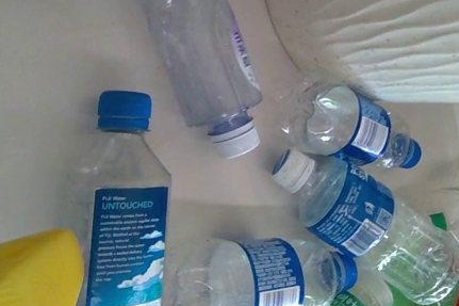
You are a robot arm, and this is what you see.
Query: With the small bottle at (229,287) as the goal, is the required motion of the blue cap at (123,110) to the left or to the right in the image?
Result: Right.
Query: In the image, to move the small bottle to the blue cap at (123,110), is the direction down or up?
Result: Up.
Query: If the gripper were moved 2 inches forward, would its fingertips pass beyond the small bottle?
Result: Nope.
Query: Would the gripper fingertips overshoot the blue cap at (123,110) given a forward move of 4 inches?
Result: Nope.
